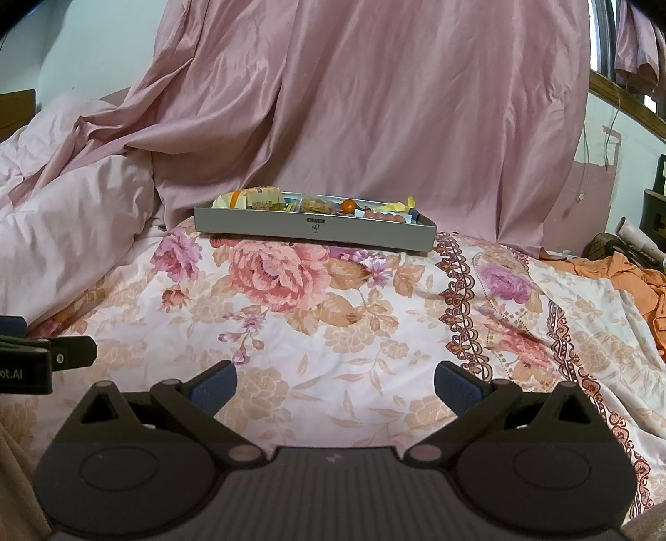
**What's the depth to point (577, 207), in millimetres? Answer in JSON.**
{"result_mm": 690}

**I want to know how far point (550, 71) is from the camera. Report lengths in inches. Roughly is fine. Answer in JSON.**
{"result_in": 18}

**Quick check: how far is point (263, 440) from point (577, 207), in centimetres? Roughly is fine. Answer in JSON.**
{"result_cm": 98}

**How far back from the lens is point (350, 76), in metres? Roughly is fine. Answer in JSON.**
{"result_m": 0.58}

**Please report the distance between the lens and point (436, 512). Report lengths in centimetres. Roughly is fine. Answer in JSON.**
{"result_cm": 4}

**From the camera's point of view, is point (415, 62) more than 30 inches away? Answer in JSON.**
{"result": false}

